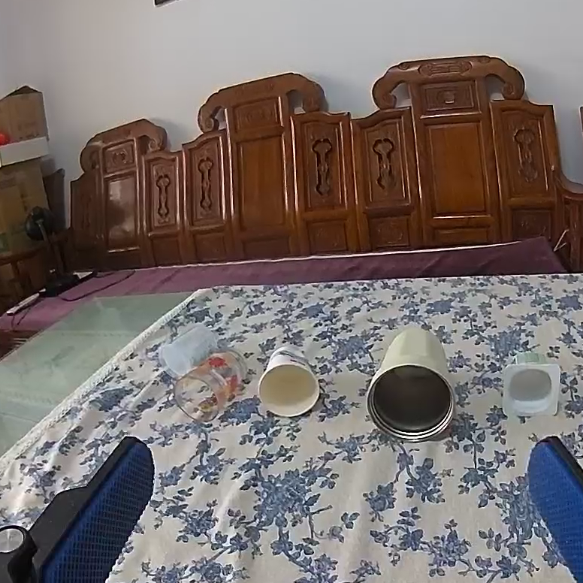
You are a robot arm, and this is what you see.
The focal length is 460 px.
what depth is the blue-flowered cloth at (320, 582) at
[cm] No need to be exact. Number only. 33
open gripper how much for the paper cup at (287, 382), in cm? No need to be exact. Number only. 7
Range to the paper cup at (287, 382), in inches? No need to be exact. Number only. 21
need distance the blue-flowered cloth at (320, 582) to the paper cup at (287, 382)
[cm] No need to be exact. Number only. 26
